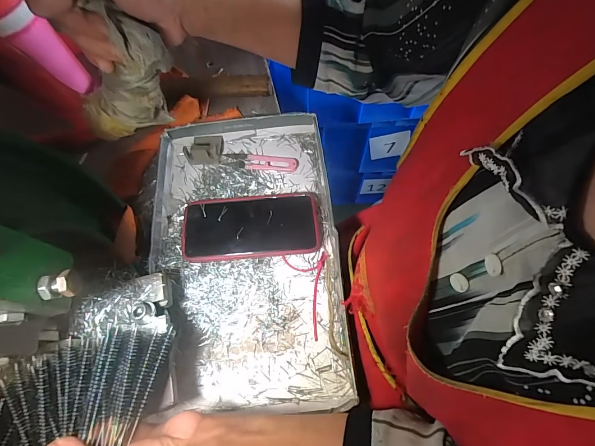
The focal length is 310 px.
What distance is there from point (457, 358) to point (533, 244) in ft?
0.272

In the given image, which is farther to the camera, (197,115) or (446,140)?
(197,115)

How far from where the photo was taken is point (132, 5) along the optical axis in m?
0.203

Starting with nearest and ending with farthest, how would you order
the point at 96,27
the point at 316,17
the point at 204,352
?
1. the point at 96,27
2. the point at 316,17
3. the point at 204,352

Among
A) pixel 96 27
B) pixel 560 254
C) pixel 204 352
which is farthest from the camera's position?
pixel 204 352

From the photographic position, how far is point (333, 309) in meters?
0.352

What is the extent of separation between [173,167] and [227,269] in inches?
6.80

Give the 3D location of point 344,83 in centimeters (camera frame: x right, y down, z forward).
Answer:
(4.9, -14.6, 32.5)

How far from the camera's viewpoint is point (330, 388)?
1.051ft

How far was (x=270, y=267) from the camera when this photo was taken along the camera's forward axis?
37.2 centimetres

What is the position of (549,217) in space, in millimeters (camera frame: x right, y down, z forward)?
(109, -3, 135)

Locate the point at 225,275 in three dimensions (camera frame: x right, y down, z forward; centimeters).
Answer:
(-8.4, 6.1, 36.3)

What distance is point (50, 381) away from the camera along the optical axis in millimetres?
240

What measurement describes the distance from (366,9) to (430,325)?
0.903 feet

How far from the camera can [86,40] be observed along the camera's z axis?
0.713 ft

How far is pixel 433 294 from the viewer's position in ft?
0.735

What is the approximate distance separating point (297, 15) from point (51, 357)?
0.344 m

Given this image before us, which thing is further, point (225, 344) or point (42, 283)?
point (225, 344)

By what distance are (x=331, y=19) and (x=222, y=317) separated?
1.038 feet

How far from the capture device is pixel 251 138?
443 millimetres

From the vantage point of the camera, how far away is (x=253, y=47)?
0.284 meters

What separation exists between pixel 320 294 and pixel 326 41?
259 mm

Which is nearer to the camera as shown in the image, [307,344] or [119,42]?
[119,42]
